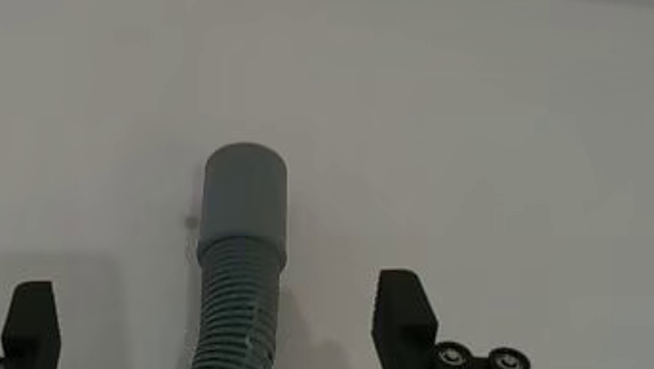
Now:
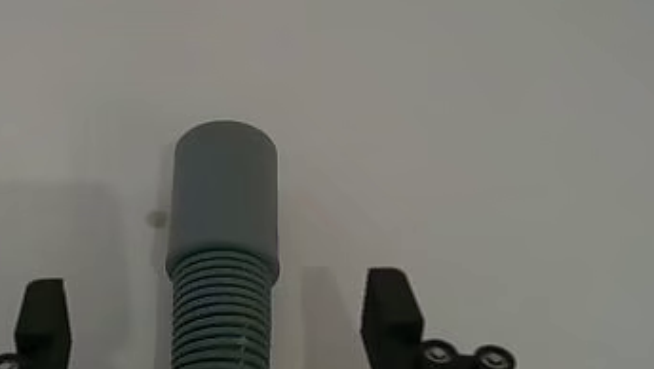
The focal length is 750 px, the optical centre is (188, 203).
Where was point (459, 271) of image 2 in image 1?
[432, 268]
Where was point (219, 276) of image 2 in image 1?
[238, 258]
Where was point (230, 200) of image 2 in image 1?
[248, 203]
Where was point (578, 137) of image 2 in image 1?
[536, 166]
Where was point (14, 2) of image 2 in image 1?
[75, 54]
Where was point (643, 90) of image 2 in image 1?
[592, 129]
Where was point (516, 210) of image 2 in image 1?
[481, 222]
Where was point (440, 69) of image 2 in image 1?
[423, 110]
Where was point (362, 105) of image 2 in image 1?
[357, 138]
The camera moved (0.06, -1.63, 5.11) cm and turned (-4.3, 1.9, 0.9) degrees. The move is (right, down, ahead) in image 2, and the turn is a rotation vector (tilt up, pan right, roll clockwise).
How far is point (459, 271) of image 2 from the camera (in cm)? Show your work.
Same point in image 1: (432, 268)
Lens distortion: small
Without the rotation = (432, 268) rotated by (4.3, -1.9, -0.9) degrees = (405, 208)
Parallax in y = 208 - 271 = -63 px
Pixels from centre = 208 - 203 = 5 px
Depth = (focal length * move down - pixels from centre * move ahead) / parallax = (750 * (-1.63) - 5 * 5.11) / (-63) = (-1222.5 - 25.55) / (-63) = -1248.05 / (-63) = 19.8 cm
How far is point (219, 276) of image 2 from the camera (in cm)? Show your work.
Same point in image 1: (238, 258)
Lens distortion: small
Without the rotation = (238, 258) rotated by (4.3, -1.9, -0.9) degrees = (213, 201)
Parallax in y = 201 - 276 = -75 px
Pixels from centre = 201 - 203 = -2 px
Depth = (focal length * move down - pixels from centre * move ahead) / parallax = (750 * (-1.63) - (-2) * 5.11) / (-75) = (-1222.5 - (-10.22)) / (-75) = -1212.28 / (-75) = 16.2 cm
